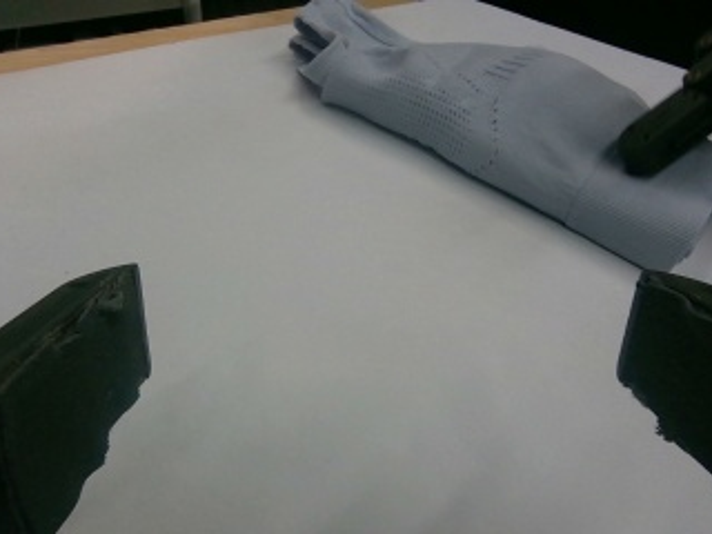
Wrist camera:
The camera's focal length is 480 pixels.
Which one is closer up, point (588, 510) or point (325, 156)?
Point (588, 510)
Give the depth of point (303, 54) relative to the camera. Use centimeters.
Approximately 38.5 cm
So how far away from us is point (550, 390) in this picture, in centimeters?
Approximately 18.7 cm
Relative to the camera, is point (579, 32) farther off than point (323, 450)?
Yes
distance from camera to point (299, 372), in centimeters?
Approximately 17.9 cm
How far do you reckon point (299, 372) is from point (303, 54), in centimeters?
Approximately 29.5 cm
